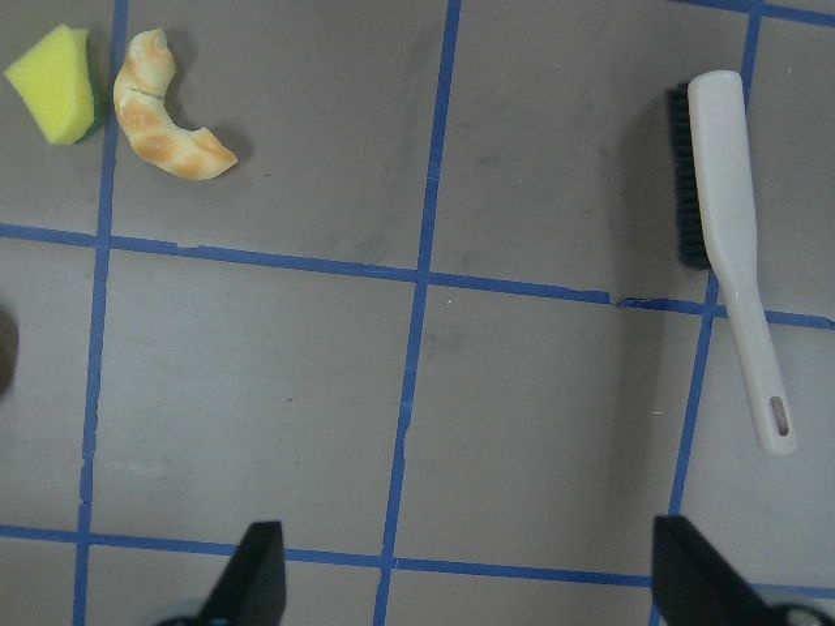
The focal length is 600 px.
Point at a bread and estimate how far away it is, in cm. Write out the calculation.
Location: (163, 119)
Opposite edges: (126, 54), (199, 179)
Size in pixels = √((199 − 126)² + (179 − 54)²) = 145 px
Real size ≈ 10.0 cm
Distance = focal length × real size / size in pixels = 600 × 10.0 / 145 = 41.4 cm
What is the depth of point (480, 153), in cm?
47.2
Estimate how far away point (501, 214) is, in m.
0.48
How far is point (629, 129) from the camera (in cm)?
47.8
